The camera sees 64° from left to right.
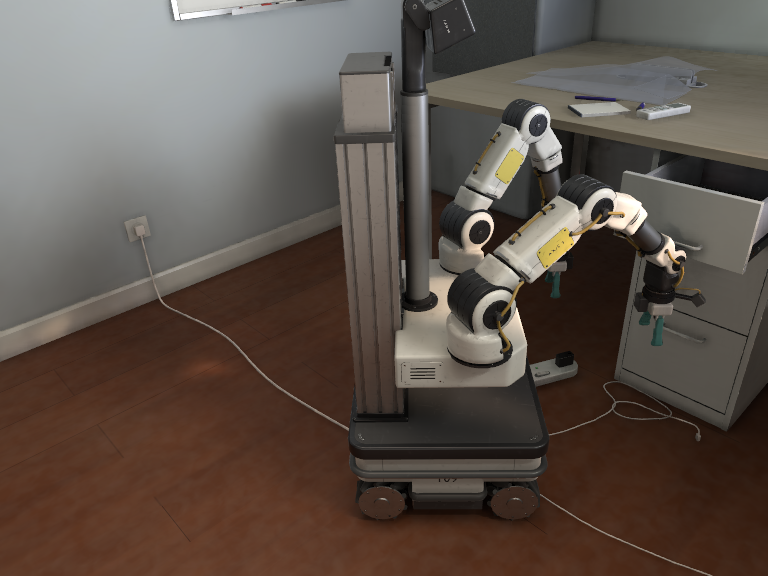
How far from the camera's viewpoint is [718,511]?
4.779 ft

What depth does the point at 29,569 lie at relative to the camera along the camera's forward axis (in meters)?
1.40

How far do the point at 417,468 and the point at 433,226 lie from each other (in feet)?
5.57

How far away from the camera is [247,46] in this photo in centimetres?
236.0

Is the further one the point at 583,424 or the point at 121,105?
the point at 121,105

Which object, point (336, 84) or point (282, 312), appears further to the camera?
point (336, 84)

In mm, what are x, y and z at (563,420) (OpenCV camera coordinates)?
(505, 373, 1746)

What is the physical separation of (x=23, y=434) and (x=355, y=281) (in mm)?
1209

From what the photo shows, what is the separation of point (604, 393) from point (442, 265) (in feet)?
2.33

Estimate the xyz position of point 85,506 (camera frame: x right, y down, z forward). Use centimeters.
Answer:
(-74.8, 54.7, 155.4)

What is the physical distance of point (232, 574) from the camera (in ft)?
4.49

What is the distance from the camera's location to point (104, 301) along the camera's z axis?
2.30 metres

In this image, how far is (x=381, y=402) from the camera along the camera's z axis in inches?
55.26

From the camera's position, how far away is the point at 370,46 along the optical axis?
2760mm

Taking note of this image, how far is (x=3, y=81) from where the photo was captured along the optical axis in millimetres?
1863

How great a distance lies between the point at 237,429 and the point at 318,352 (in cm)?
41.3

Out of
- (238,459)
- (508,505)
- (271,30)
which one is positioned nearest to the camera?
(508,505)

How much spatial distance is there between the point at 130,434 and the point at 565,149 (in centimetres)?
224.6

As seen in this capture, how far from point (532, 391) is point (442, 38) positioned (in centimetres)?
83.3

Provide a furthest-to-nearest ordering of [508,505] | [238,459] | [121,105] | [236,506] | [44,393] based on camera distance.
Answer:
[121,105] → [44,393] → [238,459] → [236,506] → [508,505]

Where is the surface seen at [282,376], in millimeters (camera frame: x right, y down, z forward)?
(-324, 282, 1978)

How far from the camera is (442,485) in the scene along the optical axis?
1409 millimetres

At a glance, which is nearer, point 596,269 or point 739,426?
point 739,426
